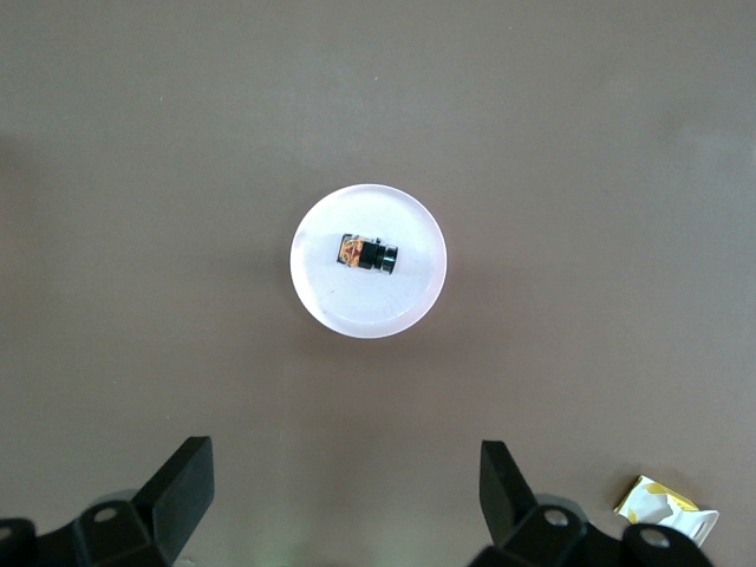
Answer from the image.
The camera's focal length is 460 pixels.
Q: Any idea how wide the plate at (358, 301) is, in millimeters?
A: 184 millimeters wide.
